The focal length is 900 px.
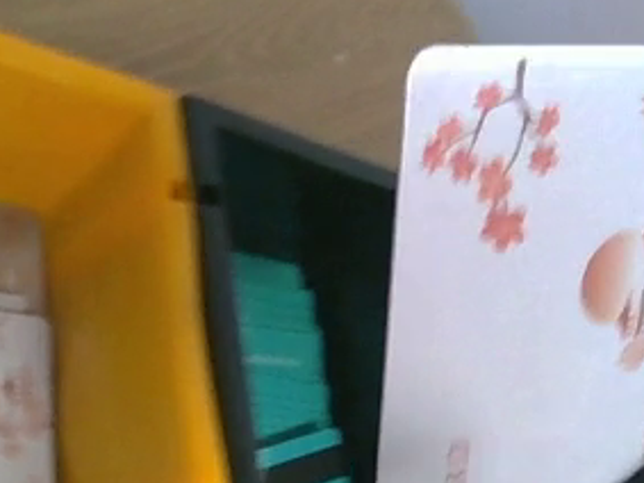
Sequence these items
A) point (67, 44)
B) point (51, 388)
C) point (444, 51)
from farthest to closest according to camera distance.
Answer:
point (67, 44), point (51, 388), point (444, 51)

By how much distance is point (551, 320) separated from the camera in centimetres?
10.7

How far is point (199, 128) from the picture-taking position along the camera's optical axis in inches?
10.60

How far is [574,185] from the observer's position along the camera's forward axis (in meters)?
0.103

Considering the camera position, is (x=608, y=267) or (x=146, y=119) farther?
(x=146, y=119)

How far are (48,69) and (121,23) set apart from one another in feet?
0.481

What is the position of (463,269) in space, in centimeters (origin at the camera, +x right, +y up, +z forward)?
(1.6, -0.3, 9.9)

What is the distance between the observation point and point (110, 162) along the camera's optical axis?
0.901 ft

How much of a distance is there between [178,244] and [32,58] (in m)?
0.061

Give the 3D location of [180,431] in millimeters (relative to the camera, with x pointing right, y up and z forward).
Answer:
(-36, -48, 223)

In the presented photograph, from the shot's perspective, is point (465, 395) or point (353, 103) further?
point (353, 103)

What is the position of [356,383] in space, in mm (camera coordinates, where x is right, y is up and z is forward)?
(14, -56, 349)

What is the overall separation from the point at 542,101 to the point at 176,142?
17.9 cm

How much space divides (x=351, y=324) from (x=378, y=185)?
6.2 cm

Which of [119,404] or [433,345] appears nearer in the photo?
[433,345]

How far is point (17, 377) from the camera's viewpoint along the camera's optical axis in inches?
10.38

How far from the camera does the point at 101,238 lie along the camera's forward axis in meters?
0.273

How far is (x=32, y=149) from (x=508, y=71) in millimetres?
206

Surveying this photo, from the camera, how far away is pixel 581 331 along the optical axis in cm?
11.0

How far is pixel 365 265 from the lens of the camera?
358 mm

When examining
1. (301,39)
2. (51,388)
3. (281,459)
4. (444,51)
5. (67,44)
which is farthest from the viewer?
(301,39)

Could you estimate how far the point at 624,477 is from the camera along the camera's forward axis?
0.408 feet

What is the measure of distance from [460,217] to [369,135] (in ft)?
1.251
